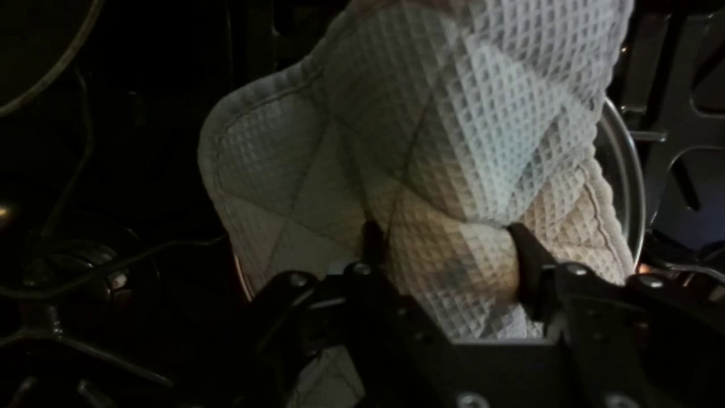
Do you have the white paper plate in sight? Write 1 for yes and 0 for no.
0
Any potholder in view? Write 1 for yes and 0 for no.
1
